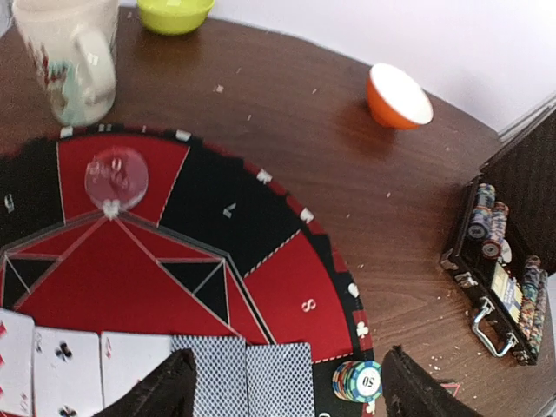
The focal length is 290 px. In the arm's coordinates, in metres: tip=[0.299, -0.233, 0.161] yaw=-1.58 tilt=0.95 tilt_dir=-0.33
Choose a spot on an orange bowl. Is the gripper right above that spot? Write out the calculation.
Orange bowl: pixel (400, 102)
Where the gripper would land: (219, 353)
Gap right in the image ~ 0.244 m
Gap up in the image ~ 0.357 m
Image right, in the arm's axes = (cos(yaw), sin(yaw)) = (cos(-1.58), sin(-1.58)) = (-0.009, -1.000)
Image up, in the arm's axes = (-sin(yaw), cos(yaw)) = (1.000, -0.009)
Move = gap right * image right + gap up * image up = 0.244 * (-0.009, -1.000) + 0.357 * (1.000, -0.009) = (0.355, -0.247) m
Target = tip + move = (0.299, -0.233) + (0.355, -0.247) = (0.654, -0.480) m
Length of the move = sqrt(0.355**2 + (-0.247)**2) = 0.432 m
Lined up (within 0.02 m)? 0.432 >= 0.02, so no
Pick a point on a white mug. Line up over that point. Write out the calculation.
White mug: pixel (68, 35)
Where the gripper would land: (219, 353)
Gap right in the image ~ -0.162 m
Gap up in the image ~ 0.190 m
Image right, in the arm's axes = (cos(yaw), sin(yaw)) = (cos(-1.58), sin(-1.58)) = (-0.009, -1.000)
Image up, in the arm's axes = (-sin(yaw), cos(yaw)) = (1.000, -0.009)
Move = gap right * image right + gap up * image up = -0.162 * (-0.009, -1.000) + 0.190 * (1.000, -0.009) = (0.191, 0.160) m
Target = tip + move = (0.299, -0.233) + (0.191, 0.160) = (0.490, -0.073) m
Length of the move = sqrt(0.191**2 + 0.160**2) = 0.249 m
Already lined up (within 0.02 m)? 0.249 >= 0.02, so no
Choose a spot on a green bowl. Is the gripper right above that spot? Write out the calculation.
Green bowl: pixel (162, 16)
Where the gripper would land: (219, 353)
Gap right in the image ~ -0.128 m
Gap up in the image ~ 0.358 m
Image right, in the arm's axes = (cos(yaw), sin(yaw)) = (cos(-1.58), sin(-1.58)) = (-0.009, -1.000)
Image up, in the arm's axes = (-sin(yaw), cos(yaw)) = (1.000, -0.009)
Move = gap right * image right + gap up * image up = -0.128 * (-0.009, -1.000) + 0.358 * (1.000, -0.009) = (0.359, 0.125) m
Target = tip + move = (0.299, -0.233) + (0.359, 0.125) = (0.658, -0.108) m
Length of the move = sqrt(0.359**2 + 0.125**2) = 0.380 m
Lined up (within 0.02 m)? 0.380 >= 0.02, so no
